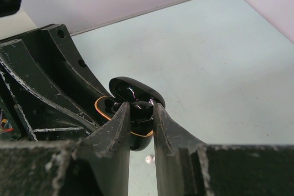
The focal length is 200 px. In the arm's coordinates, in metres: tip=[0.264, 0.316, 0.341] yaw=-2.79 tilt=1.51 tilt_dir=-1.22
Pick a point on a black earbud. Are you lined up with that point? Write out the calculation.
Black earbud: pixel (142, 110)
Where the gripper would land, going straight down: (155, 185)
Error right in the picture ~ 0.000 m
Error up in the picture ~ -0.001 m
Picture right, in the arm's axes = (cos(yaw), sin(yaw)) = (cos(-2.79), sin(-2.79)) = (-0.939, -0.344)
Picture up, in the arm's axes = (-sin(yaw), cos(yaw)) = (0.344, -0.939)
Move = error right * picture right + error up * picture up = 0.000 * (-0.939, -0.344) + (-0.001) * (0.344, -0.939) = (0.000, 0.001) m
Target = tip + move = (0.264, 0.316) + (0.000, 0.001) = (0.264, 0.317) m
Distance to move = sqrt(0.000**2 + 0.001**2) = 0.001 m
Lined up (within 0.02 m)? 0.001 < 0.02, so yes
